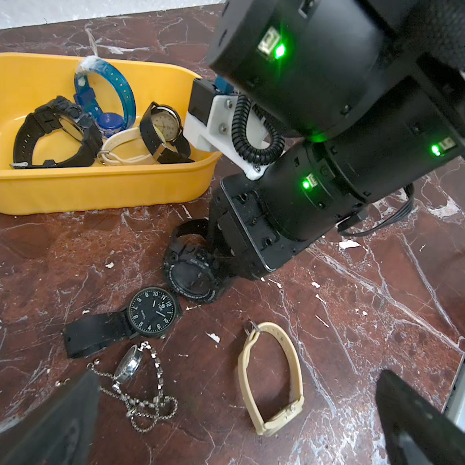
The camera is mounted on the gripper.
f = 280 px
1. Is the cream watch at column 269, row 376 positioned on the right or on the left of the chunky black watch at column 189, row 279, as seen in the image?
right
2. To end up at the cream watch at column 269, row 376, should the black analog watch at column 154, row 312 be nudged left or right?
right
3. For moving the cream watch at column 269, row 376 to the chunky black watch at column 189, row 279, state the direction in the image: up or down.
up
